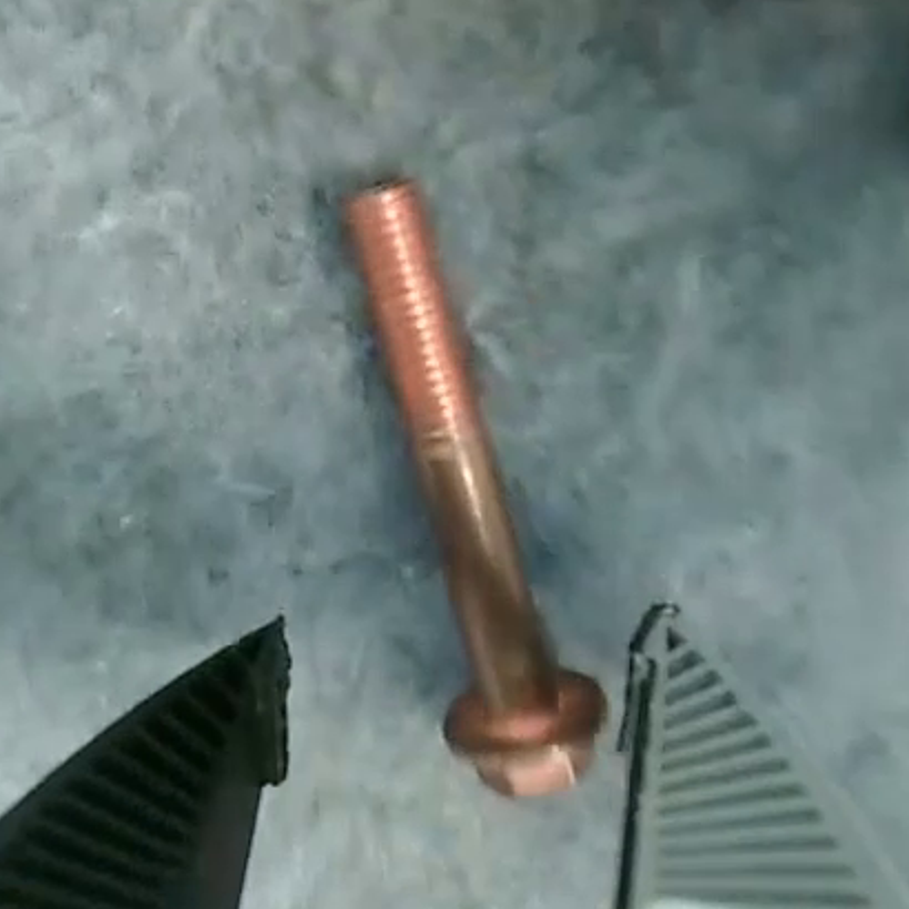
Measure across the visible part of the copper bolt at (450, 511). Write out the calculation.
Actual span ≈ 7.3 cm
Opposite edges: (344, 220), (552, 791)
Span in pixels = √((552 − 344)² + (791 − 220)²) = 608 px
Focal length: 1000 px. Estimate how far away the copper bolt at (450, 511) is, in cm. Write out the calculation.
Distance from the camera = focal length × actual span ÷ span in pixels = 1000 × 7.3 ÷ 608 = 12.0 cm
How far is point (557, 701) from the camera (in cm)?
12.4
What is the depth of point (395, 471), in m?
0.126
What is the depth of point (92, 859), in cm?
8.9
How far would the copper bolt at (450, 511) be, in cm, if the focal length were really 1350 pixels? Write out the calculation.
Distance from the camera = focal length × actual span ÷ span in pixels = 1350 × 7.3 ÷ 608 = 16.2 cm
